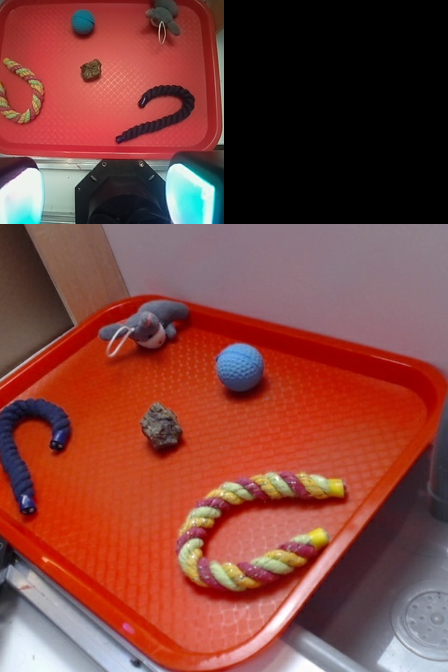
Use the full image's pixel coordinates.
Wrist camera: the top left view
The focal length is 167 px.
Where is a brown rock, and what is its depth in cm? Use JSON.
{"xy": [91, 69], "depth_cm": 28.8}
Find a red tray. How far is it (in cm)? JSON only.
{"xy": [98, 130], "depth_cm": 29.5}
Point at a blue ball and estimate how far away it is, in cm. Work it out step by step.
Position in the image: (83, 21)
Endpoints: (82, 9), (82, 34)
Size in the image = 34 − 9 = 25 px
Actual size ≈ 4.2 cm
Depth = focal length × actual size / size in the image = 167 × 4.2 / 25 = 28.1 cm
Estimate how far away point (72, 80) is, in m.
0.303
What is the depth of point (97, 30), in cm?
31.1
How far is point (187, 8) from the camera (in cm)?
31.6
